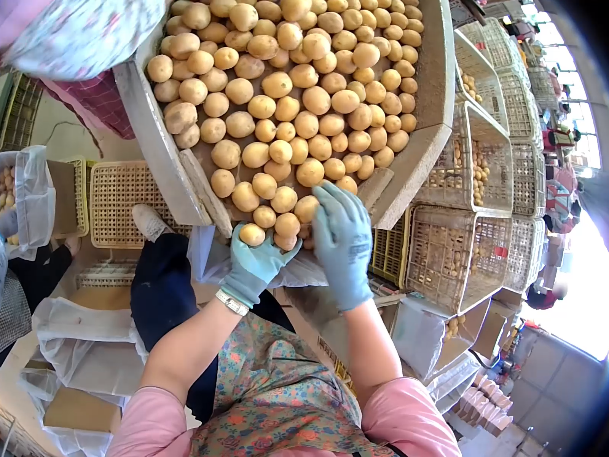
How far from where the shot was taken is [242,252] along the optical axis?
41.6cm

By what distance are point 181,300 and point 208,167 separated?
256mm

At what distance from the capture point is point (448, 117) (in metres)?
0.390

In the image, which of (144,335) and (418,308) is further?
(418,308)

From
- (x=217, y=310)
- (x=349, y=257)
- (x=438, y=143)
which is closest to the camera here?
(x=349, y=257)

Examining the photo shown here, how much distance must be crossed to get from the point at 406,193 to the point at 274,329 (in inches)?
24.72

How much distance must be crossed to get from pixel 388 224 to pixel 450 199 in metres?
0.438

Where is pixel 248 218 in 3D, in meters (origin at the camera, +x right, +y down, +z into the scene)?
(-0.108, -0.019, 0.447)

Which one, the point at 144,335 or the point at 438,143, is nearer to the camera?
the point at 144,335

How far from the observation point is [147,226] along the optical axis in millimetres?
732

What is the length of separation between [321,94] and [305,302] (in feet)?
2.751

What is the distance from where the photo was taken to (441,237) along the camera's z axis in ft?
2.507

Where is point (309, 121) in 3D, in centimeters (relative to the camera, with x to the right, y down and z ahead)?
(1.3, -18.1, 37.1)

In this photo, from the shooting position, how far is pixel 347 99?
0.354m

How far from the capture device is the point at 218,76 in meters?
0.290

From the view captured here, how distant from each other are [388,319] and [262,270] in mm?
667

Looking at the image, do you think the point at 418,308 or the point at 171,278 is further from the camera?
the point at 418,308

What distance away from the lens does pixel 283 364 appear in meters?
0.524

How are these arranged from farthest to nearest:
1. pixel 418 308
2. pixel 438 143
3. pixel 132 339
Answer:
pixel 418 308
pixel 132 339
pixel 438 143

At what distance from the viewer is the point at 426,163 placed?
40.3 centimetres

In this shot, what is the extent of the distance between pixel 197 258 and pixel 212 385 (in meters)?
0.289

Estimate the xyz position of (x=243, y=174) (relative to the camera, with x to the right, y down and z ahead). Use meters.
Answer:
(-0.110, -0.099, 0.415)

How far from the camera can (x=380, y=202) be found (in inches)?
17.06
